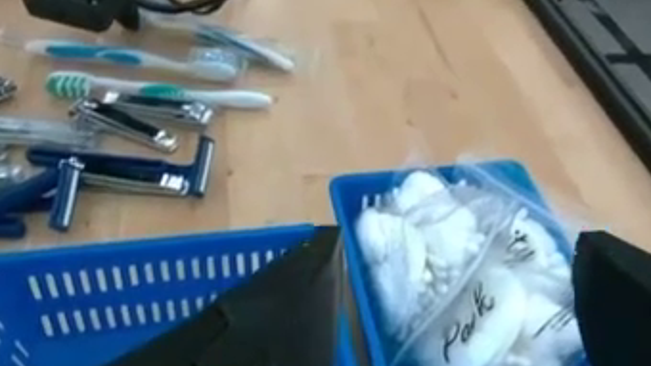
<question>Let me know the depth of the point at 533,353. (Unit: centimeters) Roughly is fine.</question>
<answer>25</answer>
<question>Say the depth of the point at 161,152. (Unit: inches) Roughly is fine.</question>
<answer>17</answer>
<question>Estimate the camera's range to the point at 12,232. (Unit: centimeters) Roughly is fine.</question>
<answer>36</answer>
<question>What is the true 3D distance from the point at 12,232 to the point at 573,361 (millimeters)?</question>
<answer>299</answer>
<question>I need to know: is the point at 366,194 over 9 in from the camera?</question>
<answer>Yes.</answer>
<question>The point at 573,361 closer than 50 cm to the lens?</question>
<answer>Yes.</answer>
